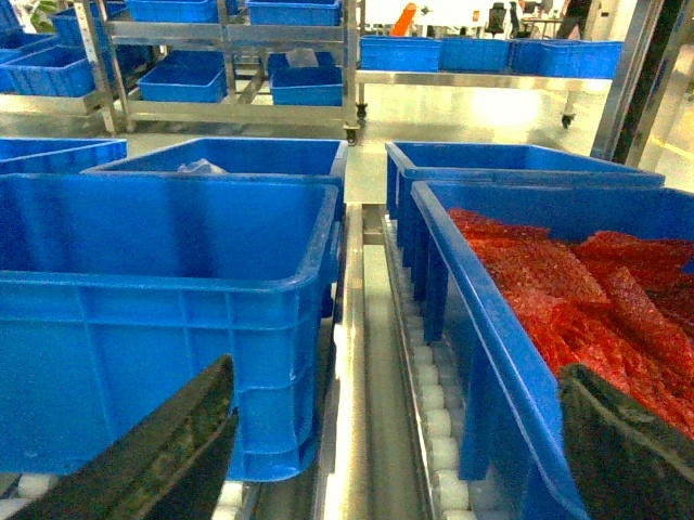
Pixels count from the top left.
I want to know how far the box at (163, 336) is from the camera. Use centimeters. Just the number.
27.3
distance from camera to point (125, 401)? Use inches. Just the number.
11.6
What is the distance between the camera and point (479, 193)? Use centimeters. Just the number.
57.6
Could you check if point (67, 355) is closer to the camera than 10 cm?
nope
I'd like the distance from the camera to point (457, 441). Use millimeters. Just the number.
377
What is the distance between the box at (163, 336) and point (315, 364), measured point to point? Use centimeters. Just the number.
11.4
